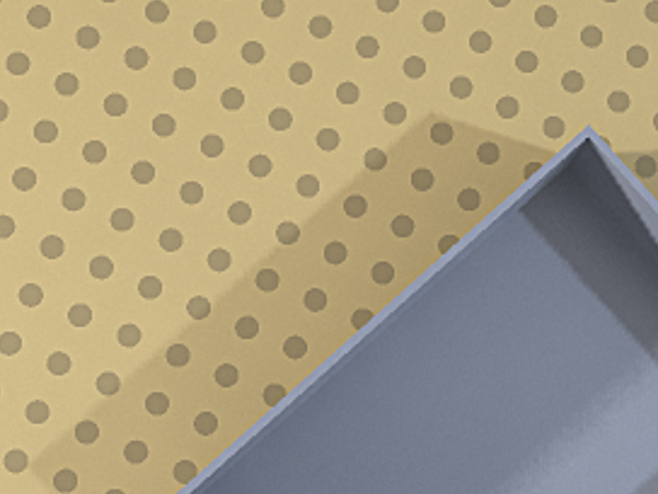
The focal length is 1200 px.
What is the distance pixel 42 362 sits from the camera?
1.103ft

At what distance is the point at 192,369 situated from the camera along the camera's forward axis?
0.333 meters

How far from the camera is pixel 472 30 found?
1.116 ft

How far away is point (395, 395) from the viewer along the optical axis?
12.83 inches

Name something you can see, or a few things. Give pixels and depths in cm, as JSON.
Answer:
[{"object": "tray", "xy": [528, 483], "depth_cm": 32.1}]
